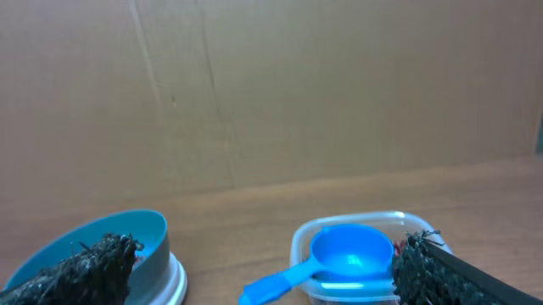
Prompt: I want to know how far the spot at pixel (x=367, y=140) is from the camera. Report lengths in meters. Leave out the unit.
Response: 0.602

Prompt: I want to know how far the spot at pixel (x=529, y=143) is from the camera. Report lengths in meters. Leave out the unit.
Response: 0.571

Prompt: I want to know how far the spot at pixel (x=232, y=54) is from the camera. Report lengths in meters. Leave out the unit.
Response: 0.571

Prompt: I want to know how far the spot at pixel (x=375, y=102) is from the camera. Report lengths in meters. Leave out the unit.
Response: 0.575

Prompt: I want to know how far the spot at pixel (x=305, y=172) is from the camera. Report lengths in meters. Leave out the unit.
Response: 0.639

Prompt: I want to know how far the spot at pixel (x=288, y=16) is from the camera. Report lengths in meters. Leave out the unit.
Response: 0.537

